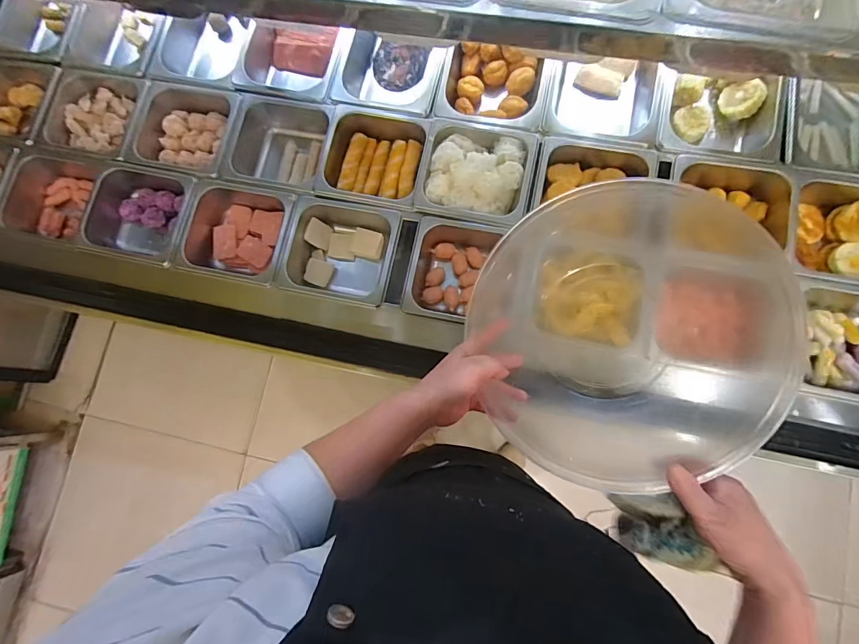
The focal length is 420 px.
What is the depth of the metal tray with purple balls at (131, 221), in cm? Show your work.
Edge pixels: (91, 201), (183, 222)
Physical size ~ 16.2 cm
Size in pixels = sqrt((183 - 91)**2 + (222 - 201)**2) = 94 px
Depth = focal length * physical size / size in pixels = 420 * 16.2 / 94 = 72.4 cm
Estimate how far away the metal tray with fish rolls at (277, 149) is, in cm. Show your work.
Edge pixels: (232, 134), (323, 151)
Physical size ~ 16.1 cm
Size in pixels = sqrt((323 - 232)**2 + (151 - 134)**2) = 93 px
Depth = focal length * physical size / size in pixels = 420 * 16.1 / 93 = 72.7 cm
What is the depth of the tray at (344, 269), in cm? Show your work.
Edge pixels: (288, 239), (392, 260)
Physical size ~ 17.4 cm
Size in pixels = sqrt((392 - 288)**2 + (260 - 239)**2) = 106 px
Depth = focal length * physical size / size in pixels = 420 * 17.4 / 106 = 68.9 cm
